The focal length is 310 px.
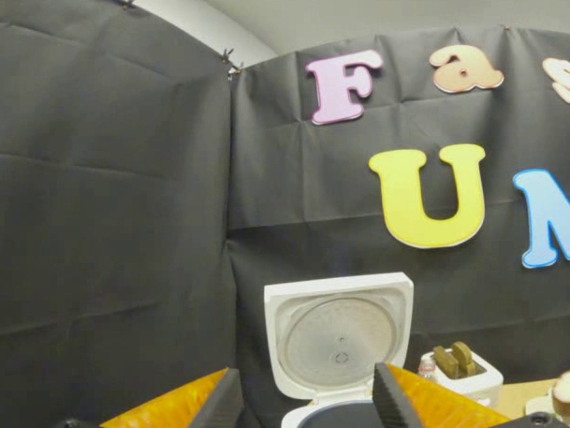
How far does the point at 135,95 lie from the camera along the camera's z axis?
813mm

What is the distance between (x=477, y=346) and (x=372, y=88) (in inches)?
41.28

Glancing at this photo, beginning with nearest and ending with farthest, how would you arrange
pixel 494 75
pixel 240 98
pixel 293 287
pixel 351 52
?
pixel 293 287 < pixel 494 75 < pixel 351 52 < pixel 240 98

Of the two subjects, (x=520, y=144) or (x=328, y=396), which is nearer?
(x=328, y=396)

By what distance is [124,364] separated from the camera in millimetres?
620

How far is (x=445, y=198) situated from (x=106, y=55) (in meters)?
1.19

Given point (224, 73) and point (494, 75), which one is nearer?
point (494, 75)

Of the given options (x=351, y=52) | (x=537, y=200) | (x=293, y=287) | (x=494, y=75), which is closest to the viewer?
(x=293, y=287)

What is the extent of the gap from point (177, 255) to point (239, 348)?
0.47 meters

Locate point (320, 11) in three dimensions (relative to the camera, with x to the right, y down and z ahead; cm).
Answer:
(27.6, -212.1, 212.8)

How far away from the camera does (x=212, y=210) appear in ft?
3.48

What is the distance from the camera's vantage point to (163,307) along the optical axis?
2.600 ft

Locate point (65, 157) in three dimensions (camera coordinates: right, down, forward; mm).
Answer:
(-565, -175, 601)

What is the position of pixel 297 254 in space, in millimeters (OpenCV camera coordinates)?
(40, 152, 982)

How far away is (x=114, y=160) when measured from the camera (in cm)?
74.0

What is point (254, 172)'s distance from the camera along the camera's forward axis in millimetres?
1110

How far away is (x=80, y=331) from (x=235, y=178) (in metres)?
0.82

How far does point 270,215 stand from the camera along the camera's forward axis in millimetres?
1045

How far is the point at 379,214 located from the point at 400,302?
463 millimetres

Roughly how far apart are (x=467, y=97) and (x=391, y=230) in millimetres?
580

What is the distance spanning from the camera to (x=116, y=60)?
2.428ft

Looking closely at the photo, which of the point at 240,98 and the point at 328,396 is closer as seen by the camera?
the point at 328,396

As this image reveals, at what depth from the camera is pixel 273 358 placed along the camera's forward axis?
0.47 meters
